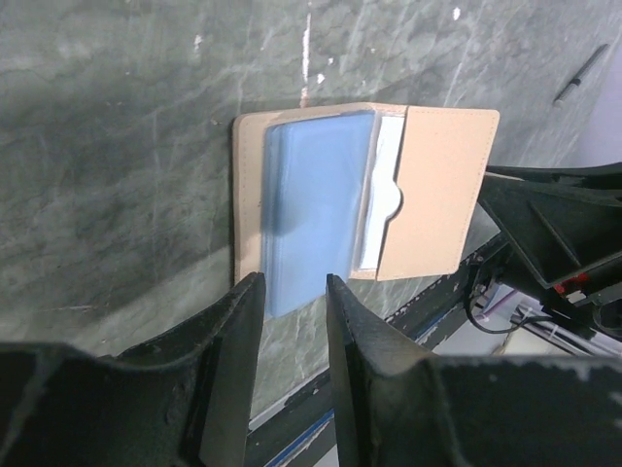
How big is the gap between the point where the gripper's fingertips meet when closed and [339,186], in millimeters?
54

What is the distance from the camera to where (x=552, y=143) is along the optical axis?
1.565 feet

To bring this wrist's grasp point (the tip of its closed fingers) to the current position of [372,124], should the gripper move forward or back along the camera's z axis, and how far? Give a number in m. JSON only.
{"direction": "forward", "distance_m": 0.032}

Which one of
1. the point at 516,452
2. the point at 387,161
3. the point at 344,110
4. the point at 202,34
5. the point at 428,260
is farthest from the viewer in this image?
the point at 428,260

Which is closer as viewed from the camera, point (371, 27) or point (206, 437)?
point (206, 437)

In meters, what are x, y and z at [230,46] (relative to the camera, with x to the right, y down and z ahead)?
(-0.027, -0.065, 0.130)

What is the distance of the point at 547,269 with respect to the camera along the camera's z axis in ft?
0.781

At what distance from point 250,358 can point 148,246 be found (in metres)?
0.057

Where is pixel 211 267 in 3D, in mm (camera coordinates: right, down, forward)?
(-42, 13, 163)

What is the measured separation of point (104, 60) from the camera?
0.346ft

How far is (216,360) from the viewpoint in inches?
3.05

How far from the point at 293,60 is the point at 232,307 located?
10.1 centimetres

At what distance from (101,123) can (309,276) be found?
0.380 feet

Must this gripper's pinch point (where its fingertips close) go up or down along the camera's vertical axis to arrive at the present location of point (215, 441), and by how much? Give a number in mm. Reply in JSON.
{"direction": "down", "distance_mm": 24}

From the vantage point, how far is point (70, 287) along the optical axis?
0.124 meters

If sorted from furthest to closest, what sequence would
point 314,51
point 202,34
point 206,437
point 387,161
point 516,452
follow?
point 387,161 → point 314,51 → point 202,34 → point 206,437 → point 516,452

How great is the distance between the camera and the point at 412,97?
0.218 meters

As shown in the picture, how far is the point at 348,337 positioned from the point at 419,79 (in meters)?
0.180

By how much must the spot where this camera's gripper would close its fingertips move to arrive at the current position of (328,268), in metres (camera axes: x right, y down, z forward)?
(0.008, -0.002, 0.052)

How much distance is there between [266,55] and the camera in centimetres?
14.1

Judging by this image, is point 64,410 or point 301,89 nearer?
point 64,410

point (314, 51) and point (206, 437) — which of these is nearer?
point (206, 437)

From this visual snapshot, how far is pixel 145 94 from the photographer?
0.382ft

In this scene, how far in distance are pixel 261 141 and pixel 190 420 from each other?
0.360 feet

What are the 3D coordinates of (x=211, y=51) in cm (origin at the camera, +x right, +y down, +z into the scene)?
(-3.3, -6.1, 12.5)

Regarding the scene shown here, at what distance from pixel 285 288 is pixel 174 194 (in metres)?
0.073

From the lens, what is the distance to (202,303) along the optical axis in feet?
0.551
